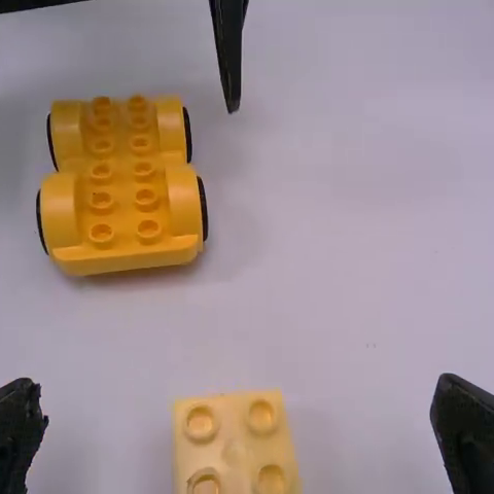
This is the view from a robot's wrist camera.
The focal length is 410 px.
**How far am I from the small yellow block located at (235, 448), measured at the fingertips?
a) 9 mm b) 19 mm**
b)

